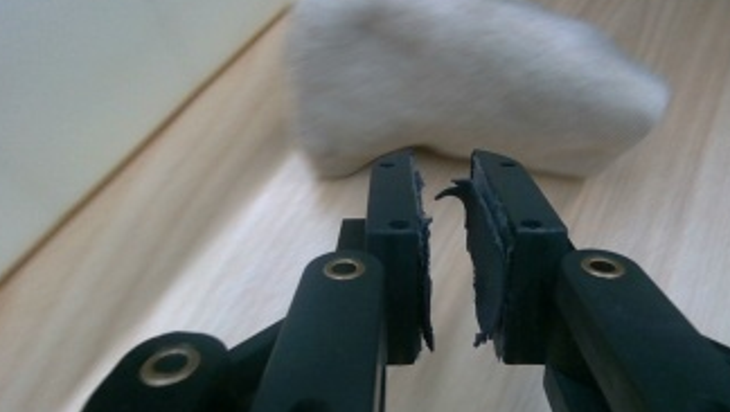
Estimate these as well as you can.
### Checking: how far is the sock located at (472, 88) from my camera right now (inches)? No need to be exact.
4 in

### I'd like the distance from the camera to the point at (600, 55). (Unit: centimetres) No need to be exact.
10 cm

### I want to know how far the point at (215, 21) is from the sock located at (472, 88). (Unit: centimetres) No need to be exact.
10 cm

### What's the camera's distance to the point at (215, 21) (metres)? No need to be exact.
0.16 m

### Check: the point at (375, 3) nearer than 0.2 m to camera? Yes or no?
yes

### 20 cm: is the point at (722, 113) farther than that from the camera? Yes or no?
no

